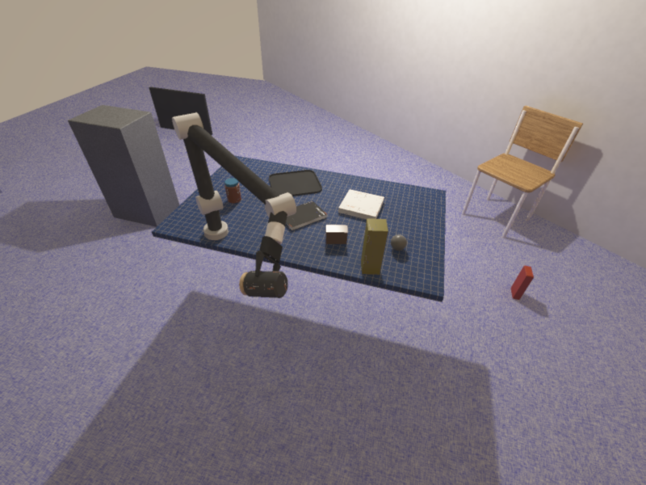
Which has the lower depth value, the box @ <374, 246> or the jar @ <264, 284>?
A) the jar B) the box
A
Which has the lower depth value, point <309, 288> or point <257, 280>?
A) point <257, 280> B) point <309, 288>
A
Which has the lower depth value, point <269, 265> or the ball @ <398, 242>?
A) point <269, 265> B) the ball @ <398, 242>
B
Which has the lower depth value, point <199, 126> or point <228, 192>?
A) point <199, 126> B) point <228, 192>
A
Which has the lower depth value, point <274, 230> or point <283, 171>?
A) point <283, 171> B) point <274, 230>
B
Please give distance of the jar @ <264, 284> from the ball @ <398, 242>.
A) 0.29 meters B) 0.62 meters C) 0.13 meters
B
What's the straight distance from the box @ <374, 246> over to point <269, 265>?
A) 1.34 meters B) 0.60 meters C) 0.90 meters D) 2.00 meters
A
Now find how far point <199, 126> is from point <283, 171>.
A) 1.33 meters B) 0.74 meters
B
